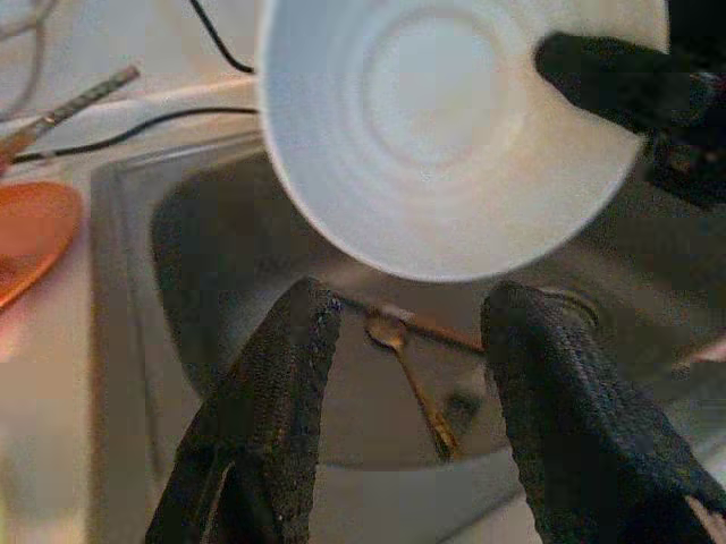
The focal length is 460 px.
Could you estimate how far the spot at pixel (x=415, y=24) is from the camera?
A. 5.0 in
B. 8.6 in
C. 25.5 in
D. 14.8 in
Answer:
B
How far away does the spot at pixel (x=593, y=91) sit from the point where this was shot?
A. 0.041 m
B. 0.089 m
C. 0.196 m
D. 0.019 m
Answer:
C
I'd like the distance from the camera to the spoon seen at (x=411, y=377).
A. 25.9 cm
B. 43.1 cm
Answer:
B
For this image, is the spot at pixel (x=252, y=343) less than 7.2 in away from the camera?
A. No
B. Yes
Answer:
B
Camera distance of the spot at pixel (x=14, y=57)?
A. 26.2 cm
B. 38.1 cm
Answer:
B
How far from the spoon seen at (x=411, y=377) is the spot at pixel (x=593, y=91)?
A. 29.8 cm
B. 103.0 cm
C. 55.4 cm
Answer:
A
